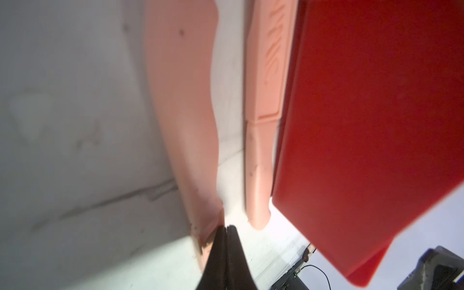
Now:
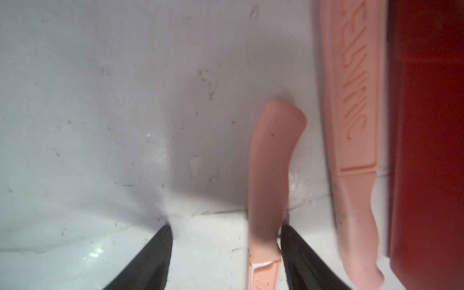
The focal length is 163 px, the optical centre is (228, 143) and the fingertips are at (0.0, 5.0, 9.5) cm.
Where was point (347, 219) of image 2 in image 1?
[256, 169]
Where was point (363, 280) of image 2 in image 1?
[261, 220]
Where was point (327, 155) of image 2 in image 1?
[244, 104]
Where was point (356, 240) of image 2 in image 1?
[260, 186]
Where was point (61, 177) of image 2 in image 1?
out of view
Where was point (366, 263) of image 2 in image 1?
[264, 206]
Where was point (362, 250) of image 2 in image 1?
[263, 195]
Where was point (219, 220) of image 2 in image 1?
[107, 216]
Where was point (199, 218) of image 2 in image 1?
[60, 225]
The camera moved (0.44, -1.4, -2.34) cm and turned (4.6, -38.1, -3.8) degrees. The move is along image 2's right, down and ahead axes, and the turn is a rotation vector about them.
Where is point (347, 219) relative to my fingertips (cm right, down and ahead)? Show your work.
Same point in image 1: (256, 169)
Lens distortion: small
Corrected for the turn = (256, 169) rotated by (-4.6, 38.1, 3.8) degrees = (407, 206)
Parallax in x = 407 - 347 = 60 px
Pixels from centre = 407 - 228 = 179 px
Depth = (focal length × move right - pixels from centre × move ahead) / parallax = (163 × 0.44 - 179 × (-2.34)) / 60 = (71.72 - (-418.86)) / 60 = 490.58 / 60 = 8.2 cm
Right of the camera ≈ 6.0 cm
Down from the camera ≈ 3.6 cm
Offset = (right, down, depth) - fingertips = (6.0, 3.6, 8.2) - (0.0, 5.0, 9.5) = (6.0, -1.4, -1.3) cm
Is that point where the fingertips would close? no
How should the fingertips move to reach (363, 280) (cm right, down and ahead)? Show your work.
Same point in image 1: (261, 220)
Lens distortion: small
Corrected for the turn = (261, 220) rotated by (-4.6, 38.1, 3.8) degrees = (416, 290)
Parallax in x = 416 - 363 = 53 px
Pixels from centre = 416 - 228 = 188 px
Depth = (focal length × move right - pixels from centre × move ahead) / parallax = (163 × 0.44 - 188 × (-2.34)) / 53 = (71.72 - (-439.92)) / 53 = 511.64 / 53 = 9.7 cm
Right of the camera ≈ 8.0 cm
Down from the camera ≈ 7.6 cm
Offset = (right, down, depth) - fingertips = (8.0, 7.6, 9.7) - (0.0, 5.0, 9.5) = (8.0, 2.6, 0.2) cm
Is that point where the fingertips would close? no
